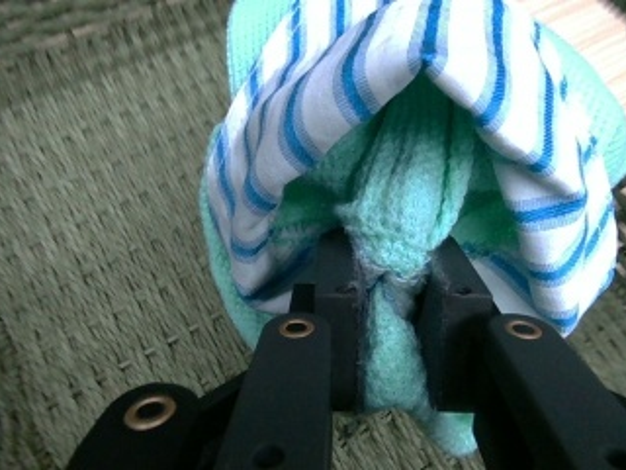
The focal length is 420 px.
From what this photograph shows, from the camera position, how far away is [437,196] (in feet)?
0.306

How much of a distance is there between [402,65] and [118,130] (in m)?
0.209

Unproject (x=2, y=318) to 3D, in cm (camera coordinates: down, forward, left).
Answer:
(3.7, 19.8, 13.8)

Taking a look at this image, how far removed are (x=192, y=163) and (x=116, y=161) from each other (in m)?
0.039

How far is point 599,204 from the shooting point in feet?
0.291

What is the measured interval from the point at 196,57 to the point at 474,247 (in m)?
0.208

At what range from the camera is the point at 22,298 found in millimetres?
202

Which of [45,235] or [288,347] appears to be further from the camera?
[45,235]

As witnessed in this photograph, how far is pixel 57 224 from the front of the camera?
0.215 metres

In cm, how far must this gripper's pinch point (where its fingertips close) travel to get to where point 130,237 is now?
14.7

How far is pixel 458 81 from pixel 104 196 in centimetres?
20.1

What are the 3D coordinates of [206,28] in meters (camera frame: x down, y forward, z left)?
(-0.126, 0.262, 0.064)

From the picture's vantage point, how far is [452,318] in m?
0.077

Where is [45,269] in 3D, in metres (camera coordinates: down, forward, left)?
(0.016, 0.207, 0.124)

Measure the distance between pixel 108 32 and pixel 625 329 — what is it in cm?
32.5

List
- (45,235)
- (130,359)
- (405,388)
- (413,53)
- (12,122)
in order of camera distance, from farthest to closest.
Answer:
(12,122) → (45,235) → (130,359) → (405,388) → (413,53)

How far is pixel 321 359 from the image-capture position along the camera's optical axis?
6.5 cm

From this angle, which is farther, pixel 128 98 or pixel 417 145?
pixel 128 98

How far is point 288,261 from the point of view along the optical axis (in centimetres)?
11.3

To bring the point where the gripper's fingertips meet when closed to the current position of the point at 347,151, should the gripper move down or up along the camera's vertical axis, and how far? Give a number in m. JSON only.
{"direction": "up", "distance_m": 0.025}

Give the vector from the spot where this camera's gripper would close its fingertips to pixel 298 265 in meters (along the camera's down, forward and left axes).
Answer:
(0.002, 0.003, 0.023)

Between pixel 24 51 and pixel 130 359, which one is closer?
pixel 130 359

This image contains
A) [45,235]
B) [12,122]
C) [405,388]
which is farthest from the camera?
[12,122]

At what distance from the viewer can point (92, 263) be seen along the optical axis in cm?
20.7

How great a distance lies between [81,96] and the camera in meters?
0.243

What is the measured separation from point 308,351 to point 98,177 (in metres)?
0.198

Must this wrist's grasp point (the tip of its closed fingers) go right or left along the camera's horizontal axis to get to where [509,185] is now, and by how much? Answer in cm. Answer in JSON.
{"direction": "right", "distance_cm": 1.9}
